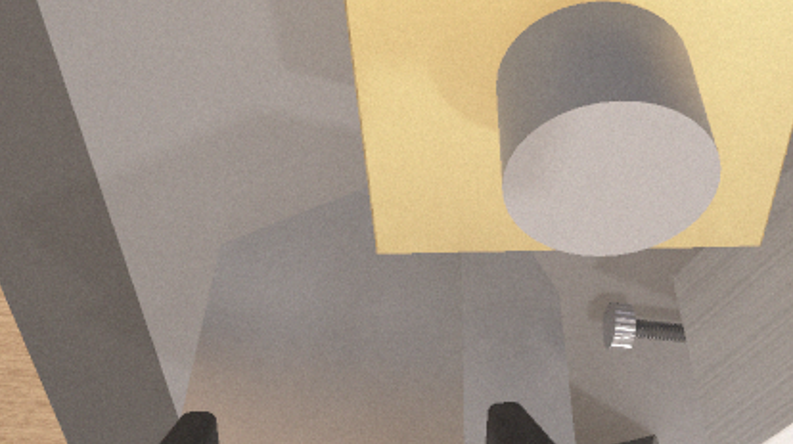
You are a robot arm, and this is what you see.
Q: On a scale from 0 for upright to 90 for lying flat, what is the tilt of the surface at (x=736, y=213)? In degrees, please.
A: 90
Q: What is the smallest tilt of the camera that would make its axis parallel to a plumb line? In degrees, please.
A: 46
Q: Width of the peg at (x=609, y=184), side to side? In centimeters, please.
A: 3.4
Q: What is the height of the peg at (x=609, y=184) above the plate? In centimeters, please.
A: 2.6
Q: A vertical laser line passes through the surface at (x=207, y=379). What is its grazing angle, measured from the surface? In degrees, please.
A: 0
